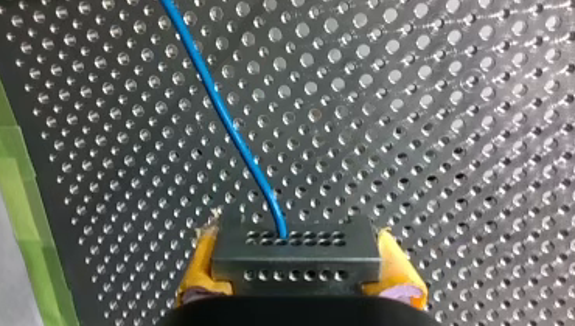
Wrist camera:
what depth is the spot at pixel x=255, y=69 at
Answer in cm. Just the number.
35.0
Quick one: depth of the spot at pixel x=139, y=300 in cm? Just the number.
44.0
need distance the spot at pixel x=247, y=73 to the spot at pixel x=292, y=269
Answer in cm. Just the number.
25.5
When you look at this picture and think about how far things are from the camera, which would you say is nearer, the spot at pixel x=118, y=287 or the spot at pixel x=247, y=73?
spot at pixel x=247, y=73
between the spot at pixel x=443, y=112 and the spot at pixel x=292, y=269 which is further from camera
spot at pixel x=443, y=112
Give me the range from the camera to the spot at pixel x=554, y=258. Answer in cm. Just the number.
35.4
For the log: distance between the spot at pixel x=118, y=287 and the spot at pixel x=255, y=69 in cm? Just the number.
24.9
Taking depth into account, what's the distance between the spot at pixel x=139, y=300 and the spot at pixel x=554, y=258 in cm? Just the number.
35.9
